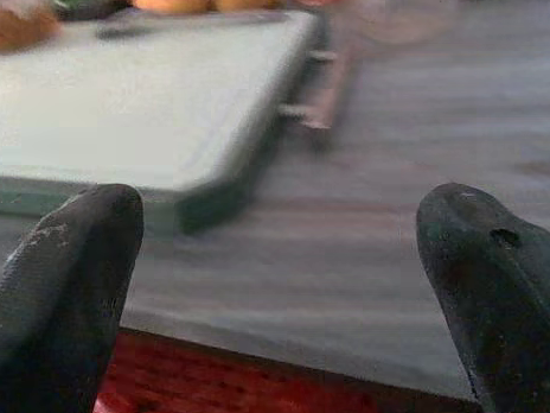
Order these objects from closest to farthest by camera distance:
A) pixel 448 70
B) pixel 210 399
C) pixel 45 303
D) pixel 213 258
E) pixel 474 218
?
pixel 45 303, pixel 474 218, pixel 213 258, pixel 448 70, pixel 210 399

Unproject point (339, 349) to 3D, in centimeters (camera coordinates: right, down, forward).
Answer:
(2.1, 4.8, 16.6)

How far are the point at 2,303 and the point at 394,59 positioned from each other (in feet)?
1.092

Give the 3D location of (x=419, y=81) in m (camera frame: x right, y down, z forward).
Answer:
(0.094, -0.082, 0.316)

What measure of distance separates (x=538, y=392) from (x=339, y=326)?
109 mm

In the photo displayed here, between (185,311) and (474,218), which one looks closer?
(474,218)

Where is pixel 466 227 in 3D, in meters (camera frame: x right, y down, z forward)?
(0.032, 0.003, 0.082)

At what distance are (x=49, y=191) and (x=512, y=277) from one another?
8.45 inches

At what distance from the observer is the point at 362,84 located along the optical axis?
32.0cm

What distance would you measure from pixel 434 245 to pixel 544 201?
0.143 m

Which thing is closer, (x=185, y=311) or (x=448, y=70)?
(x=185, y=311)

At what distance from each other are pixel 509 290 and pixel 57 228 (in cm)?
6.6

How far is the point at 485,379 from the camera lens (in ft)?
0.254

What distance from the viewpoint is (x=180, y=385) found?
45.0 cm

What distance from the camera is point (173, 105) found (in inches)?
11.10

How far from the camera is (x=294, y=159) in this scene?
25.7 centimetres

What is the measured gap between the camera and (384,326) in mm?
169

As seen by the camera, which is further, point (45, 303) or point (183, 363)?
point (183, 363)

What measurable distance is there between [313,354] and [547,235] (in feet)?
0.353

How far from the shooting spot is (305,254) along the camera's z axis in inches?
7.88

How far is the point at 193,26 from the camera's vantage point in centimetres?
40.6

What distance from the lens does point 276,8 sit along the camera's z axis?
484mm

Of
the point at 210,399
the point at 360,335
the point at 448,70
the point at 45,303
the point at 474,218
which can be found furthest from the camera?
the point at 210,399
